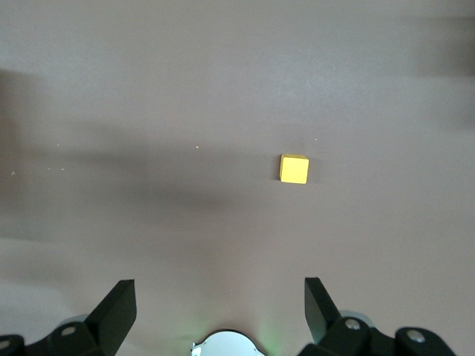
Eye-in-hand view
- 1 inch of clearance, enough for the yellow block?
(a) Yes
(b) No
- (b)
